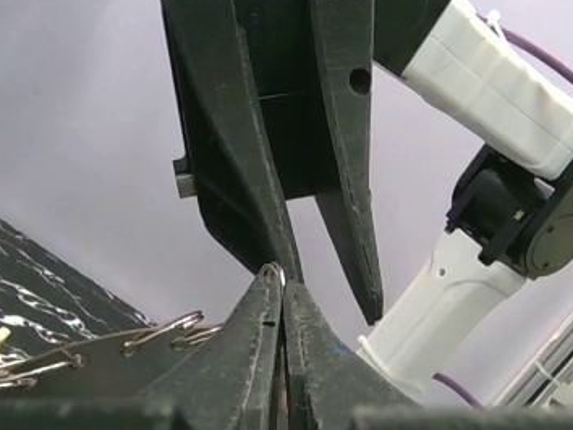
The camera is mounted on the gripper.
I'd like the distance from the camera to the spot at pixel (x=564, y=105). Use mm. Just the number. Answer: 428
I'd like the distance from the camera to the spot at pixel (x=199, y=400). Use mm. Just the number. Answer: 78
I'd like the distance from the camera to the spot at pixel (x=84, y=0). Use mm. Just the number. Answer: 775
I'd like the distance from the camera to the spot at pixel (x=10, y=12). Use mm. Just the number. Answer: 782
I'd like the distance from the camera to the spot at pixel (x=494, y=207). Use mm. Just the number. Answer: 488
